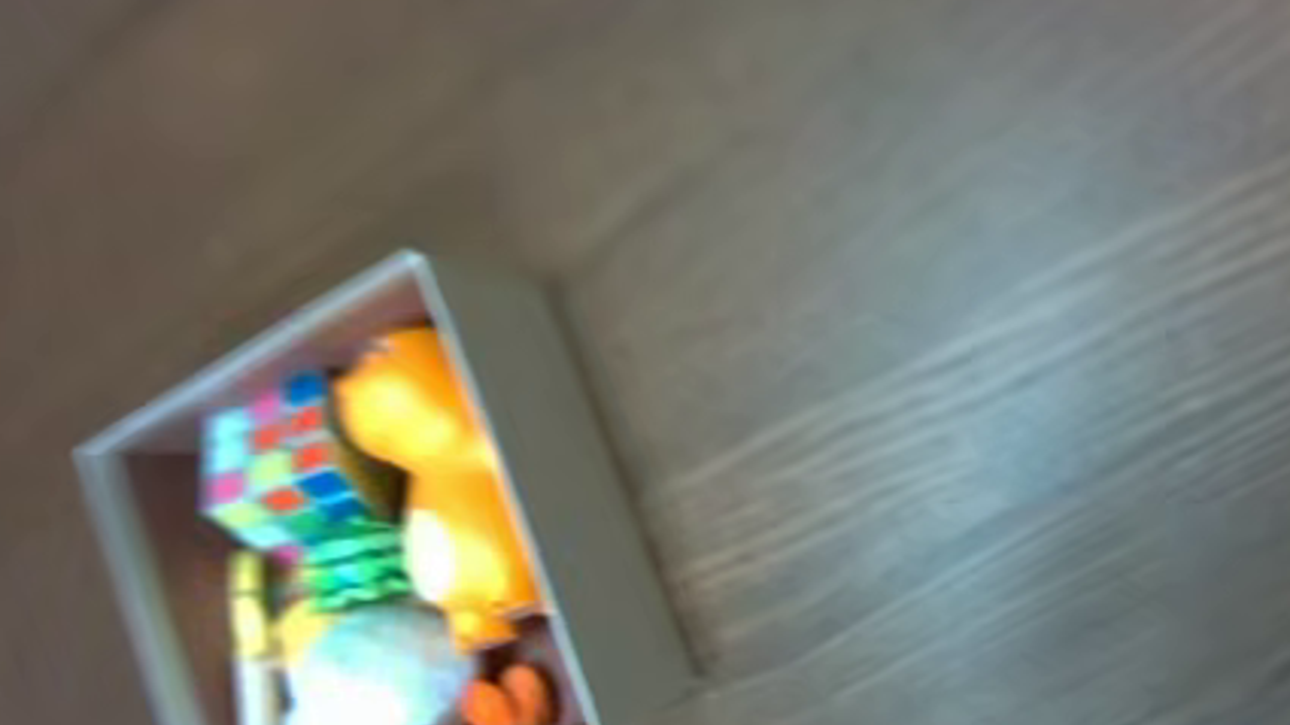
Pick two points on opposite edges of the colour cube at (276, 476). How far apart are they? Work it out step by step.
Actual size ≈ 6.5 cm
Edge pixels: (203, 511), (346, 444)
Size in pixels = √((346 − 203)² + (511 − 444)²) = 158 px
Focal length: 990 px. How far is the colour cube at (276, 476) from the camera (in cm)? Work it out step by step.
Distance = focal length × actual size ÷ size in pixels = 990 × 6.5 ÷ 158 = 40.7 cm
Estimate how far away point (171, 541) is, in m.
0.44
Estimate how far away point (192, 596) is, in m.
0.44
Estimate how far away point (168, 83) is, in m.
0.52
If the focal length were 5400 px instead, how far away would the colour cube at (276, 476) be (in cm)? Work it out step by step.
Distance = focal length × actual size ÷ size in pixels = 5400 × 6.5 ÷ 158 = 222.2 cm
